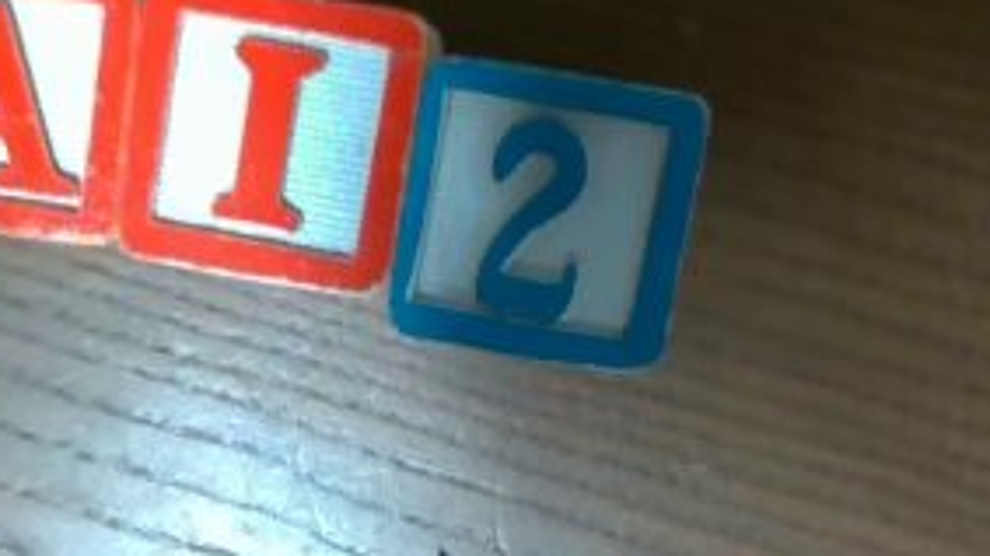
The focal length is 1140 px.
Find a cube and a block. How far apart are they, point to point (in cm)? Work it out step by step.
Cube: pixel (278, 75), depth ≈ 11.9 cm
Block: pixel (557, 155), depth ≈ 11.8 cm
Offset across the image ≈ 3.0 cm
Depth offset = 11.9 - 11.8 = 0.1 cm
Distance = √(offset across the image² + depth offset²) = √(3.0² + 0.1²) = 3.0 cm
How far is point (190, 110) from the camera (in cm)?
12.0
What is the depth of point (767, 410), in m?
0.15
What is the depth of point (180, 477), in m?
0.16
